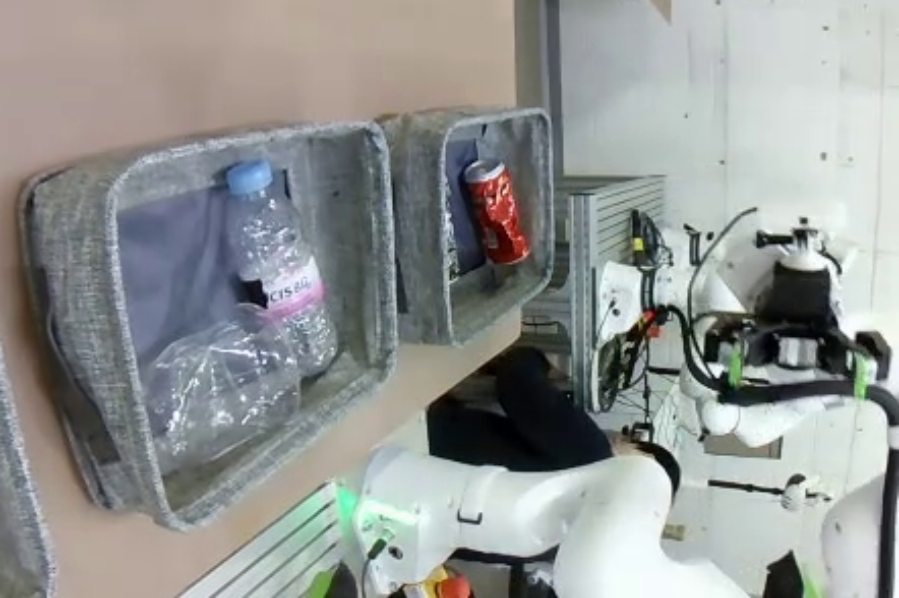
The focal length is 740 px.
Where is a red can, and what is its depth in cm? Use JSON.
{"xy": [495, 214], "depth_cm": 85.3}
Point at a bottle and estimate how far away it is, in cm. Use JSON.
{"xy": [273, 265], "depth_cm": 50.3}
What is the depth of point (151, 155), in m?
0.339
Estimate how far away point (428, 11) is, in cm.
73.0
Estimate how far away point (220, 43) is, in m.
0.470
